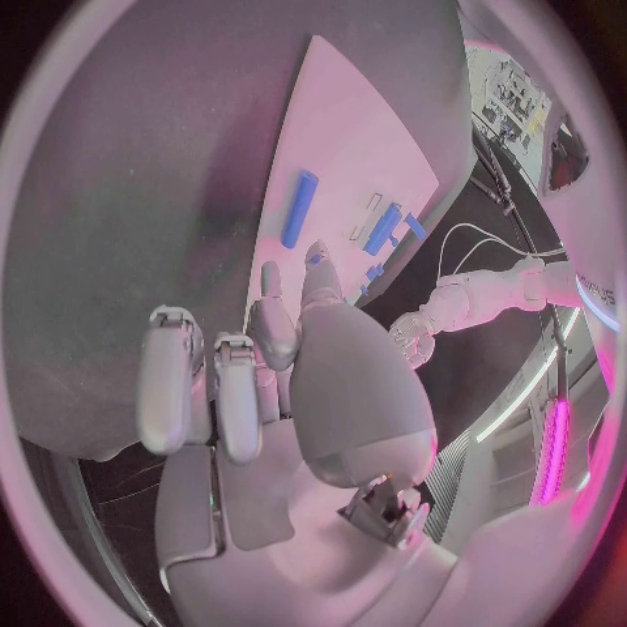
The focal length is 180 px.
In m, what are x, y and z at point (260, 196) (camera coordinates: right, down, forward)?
(-0.033, -0.065, 0.111)

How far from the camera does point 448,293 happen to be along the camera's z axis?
0.361m

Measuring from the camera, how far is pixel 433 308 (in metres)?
0.389

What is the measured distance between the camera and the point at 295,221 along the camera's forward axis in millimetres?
124

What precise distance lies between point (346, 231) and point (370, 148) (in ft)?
0.268

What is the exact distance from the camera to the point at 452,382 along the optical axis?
2.737ft

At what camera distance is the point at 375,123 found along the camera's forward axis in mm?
108

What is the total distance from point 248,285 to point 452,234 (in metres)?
0.848

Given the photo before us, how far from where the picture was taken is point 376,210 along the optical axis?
186 millimetres

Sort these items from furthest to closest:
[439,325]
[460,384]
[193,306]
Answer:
[460,384] > [439,325] > [193,306]

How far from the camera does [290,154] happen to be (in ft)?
0.312

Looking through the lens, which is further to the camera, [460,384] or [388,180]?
[460,384]

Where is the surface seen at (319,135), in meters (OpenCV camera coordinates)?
(0.008, -0.095, 0.095)

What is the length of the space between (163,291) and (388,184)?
248mm

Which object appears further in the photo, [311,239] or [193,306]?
[311,239]

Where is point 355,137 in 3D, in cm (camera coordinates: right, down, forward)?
(3.9, -11.1, 11.1)

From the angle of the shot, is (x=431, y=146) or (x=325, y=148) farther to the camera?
(x=431, y=146)

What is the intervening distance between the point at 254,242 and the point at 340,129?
9.7 cm

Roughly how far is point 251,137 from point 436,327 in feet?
1.627

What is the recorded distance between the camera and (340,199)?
6.08 inches

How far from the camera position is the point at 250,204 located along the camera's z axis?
4.33 inches

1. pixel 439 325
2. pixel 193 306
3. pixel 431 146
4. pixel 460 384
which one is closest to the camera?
pixel 193 306

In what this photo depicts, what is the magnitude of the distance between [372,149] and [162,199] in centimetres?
16.6
